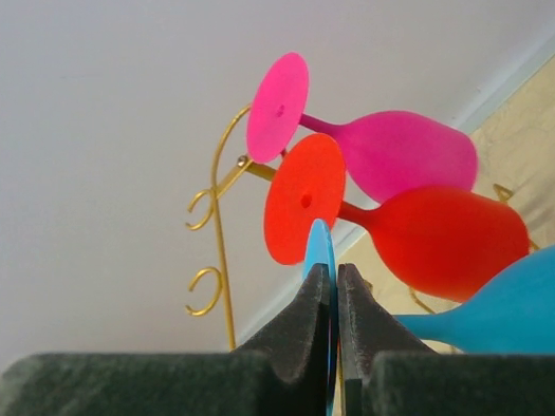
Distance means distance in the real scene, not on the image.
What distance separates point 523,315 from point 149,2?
40.3cm

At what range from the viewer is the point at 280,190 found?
0.275m

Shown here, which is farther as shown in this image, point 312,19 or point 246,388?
point 312,19

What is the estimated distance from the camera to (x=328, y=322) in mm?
93

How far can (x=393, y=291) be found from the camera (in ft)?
2.018

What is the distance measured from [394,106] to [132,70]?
0.989ft

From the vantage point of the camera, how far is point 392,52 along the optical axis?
0.511 metres

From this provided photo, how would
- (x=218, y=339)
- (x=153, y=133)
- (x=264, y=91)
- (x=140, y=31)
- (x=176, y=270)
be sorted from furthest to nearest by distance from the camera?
(x=218, y=339), (x=176, y=270), (x=153, y=133), (x=140, y=31), (x=264, y=91)

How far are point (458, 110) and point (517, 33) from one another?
0.379 ft

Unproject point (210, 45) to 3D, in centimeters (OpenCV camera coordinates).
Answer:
(-6.3, -15.8, 46.6)

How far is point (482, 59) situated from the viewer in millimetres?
544

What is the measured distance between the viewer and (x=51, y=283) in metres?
0.678

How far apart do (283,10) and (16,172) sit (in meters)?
0.332

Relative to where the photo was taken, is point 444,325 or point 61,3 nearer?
point 444,325

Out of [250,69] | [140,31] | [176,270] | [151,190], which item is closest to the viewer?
[140,31]

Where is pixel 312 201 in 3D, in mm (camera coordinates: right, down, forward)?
(20, -4, 251)

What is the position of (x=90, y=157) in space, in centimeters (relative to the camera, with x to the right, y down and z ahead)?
(-20.1, -5.4, 53.3)

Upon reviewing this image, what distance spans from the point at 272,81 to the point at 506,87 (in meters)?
0.387

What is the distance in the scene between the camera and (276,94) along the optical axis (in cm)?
31.4

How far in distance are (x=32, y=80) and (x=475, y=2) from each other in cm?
45.4

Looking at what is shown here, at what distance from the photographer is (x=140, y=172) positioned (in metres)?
0.564

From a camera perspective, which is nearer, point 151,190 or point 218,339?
point 151,190

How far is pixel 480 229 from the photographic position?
11.65 inches
